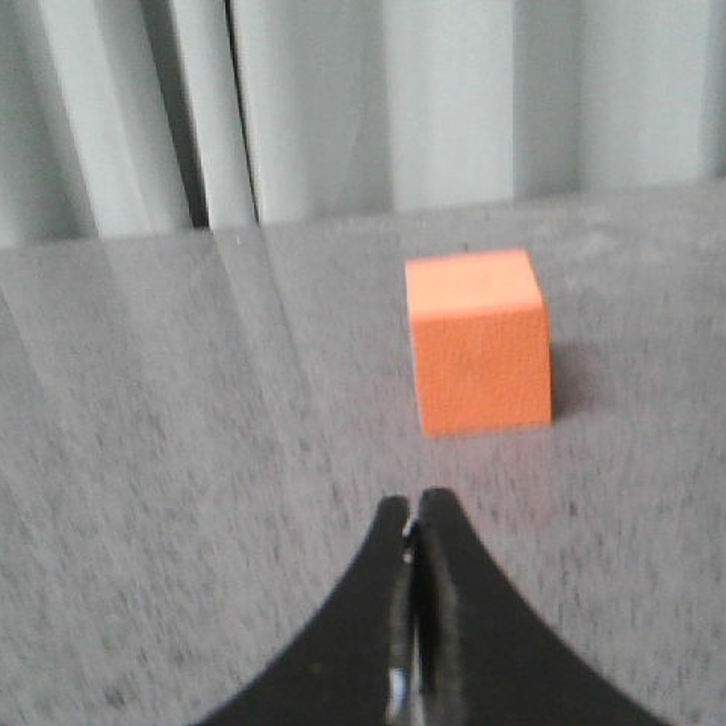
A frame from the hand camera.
Please estimate how far the orange cube lies ahead of the gripper tips along its pointing axis.
[A] 0.20 m
[B] 0.05 m
[C] 0.38 m
[D] 0.10 m
[A]
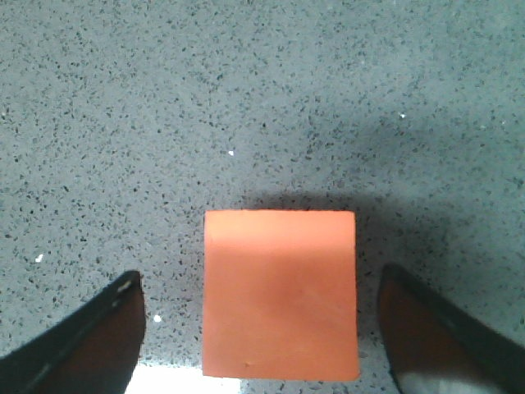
Please estimate how far the orange block at (280, 292) lies ahead of the gripper tips along its pointing axis. I need it in meters. Roughly is fine.
0.03 m
